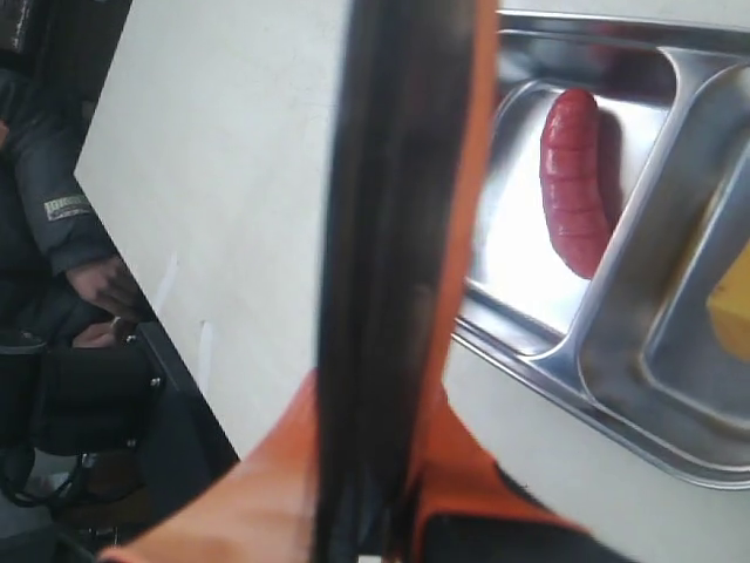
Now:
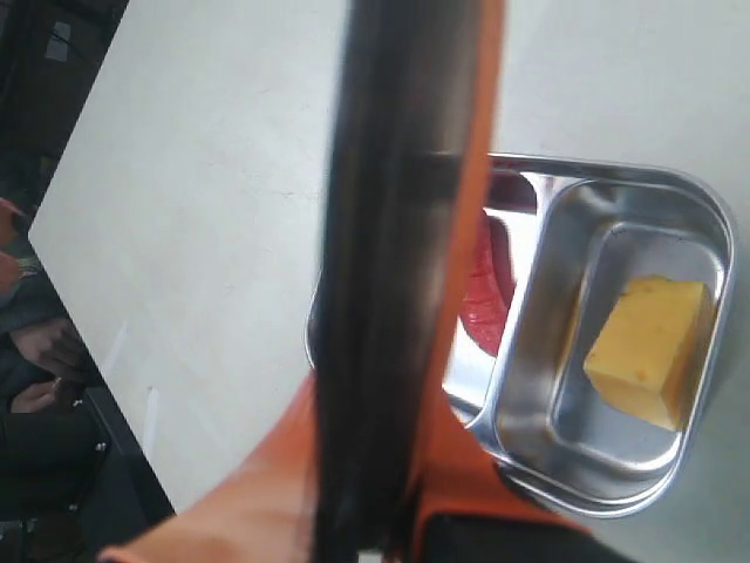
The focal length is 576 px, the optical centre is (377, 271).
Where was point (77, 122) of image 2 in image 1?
[117, 51]
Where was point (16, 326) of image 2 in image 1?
[72, 265]
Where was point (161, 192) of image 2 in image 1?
[203, 118]
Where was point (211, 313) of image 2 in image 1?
[261, 243]
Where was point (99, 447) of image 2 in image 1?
[153, 383]
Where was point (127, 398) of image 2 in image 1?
[180, 333]
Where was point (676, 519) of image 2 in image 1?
out of view
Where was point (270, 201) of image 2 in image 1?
[320, 116]
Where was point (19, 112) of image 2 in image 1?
[64, 54]
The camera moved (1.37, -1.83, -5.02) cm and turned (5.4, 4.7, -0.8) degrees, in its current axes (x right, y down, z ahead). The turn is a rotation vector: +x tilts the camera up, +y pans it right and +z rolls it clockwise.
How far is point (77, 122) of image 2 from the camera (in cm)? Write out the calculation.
Same point in image 1: (117, 51)
Lens distortion: small
With the camera's turn undone = (117, 51) rotated by (-5.4, -4.7, 0.8) degrees = (70, 100)
Parallax in y = 100 − 122 = -22 px
Pixels from centre = 100 − 271 = -171 px
Depth = (focal length × move down − pixels from centre × move ahead) / parallax = (576 × (-1.83) − (-171) × (-5.02)) / (-22) = (-1054.08 − 858.42) / (-22) = -1912.5 / (-22) = 86.9 cm
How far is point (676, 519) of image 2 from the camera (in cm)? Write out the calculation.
Same point in image 1: out of view, so can't triangulate
Depth by eye ≈ 27.1 cm
